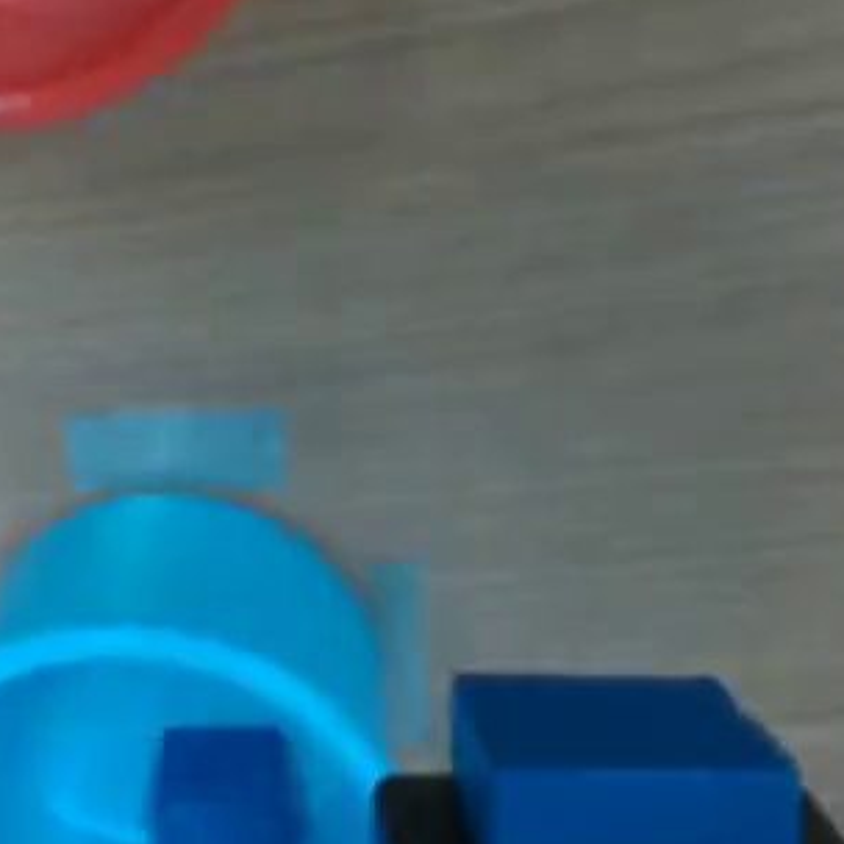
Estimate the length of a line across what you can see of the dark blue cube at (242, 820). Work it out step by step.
Real size ≈ 3.0 cm
Edge pixels: (151, 820), (301, 820)
Size in pixels = 301 - 151 = 150 px
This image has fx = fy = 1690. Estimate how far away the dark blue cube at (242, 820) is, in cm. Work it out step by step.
Depth = focal length · real size / size in pixels = 1690 · 3.0 / 150 = 33.8 cm
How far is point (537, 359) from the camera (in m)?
0.330
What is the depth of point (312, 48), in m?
0.314
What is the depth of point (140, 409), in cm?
33.9
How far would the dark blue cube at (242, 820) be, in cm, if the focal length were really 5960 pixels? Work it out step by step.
Depth = focal length · real size / size in pixels = 5960 · 3.0 / 150 = 119.2 cm
